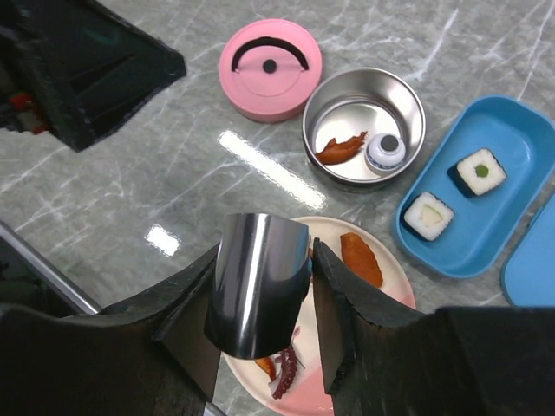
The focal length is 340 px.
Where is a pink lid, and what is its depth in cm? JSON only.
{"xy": [270, 61], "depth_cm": 39.7}
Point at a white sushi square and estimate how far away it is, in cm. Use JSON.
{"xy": [479, 184], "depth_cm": 34.7}
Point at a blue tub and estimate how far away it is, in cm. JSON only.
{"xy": [498, 123], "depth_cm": 37.3}
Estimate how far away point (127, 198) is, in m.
0.412
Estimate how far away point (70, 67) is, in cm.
14.8
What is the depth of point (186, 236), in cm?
39.8
